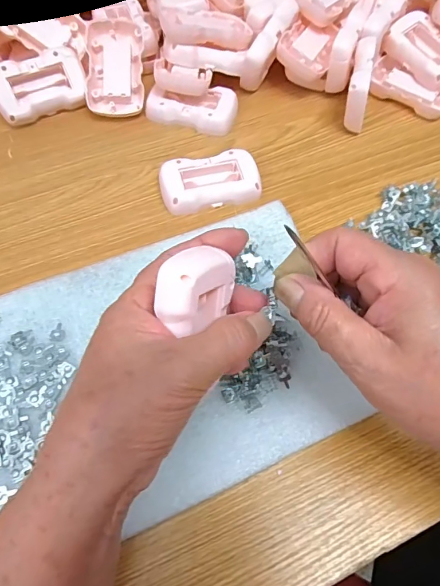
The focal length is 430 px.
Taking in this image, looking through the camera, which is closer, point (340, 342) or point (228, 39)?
point (340, 342)

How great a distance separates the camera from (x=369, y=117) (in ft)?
1.464

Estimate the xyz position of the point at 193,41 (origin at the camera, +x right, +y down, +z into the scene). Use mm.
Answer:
(-25, -238, 406)

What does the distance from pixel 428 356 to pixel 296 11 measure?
0.387 metres

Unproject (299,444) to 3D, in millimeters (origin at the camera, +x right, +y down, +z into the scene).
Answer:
(52, 100, 282)

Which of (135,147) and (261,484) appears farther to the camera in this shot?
(135,147)

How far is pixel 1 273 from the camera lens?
34.2 centimetres

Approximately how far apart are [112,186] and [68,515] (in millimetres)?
284

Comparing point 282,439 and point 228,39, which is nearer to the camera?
point 282,439

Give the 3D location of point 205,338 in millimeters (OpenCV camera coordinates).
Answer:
(-6, 21, 196)

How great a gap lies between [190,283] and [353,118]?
0.976ft

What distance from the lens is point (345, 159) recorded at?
1.360 ft

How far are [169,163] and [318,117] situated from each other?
0.169 m

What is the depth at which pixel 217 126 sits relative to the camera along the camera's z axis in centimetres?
41.3

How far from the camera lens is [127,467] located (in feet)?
0.598

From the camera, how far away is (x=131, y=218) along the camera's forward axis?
1.223ft

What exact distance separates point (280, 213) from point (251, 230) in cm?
3.1

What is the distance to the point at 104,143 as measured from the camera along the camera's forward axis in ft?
1.350

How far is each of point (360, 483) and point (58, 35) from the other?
1.572 feet

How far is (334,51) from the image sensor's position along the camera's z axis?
41.2cm

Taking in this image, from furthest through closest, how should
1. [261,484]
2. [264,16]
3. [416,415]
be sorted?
[264,16] > [261,484] > [416,415]

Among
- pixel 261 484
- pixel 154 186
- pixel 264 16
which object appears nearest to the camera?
pixel 261 484

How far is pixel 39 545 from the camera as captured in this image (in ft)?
0.569
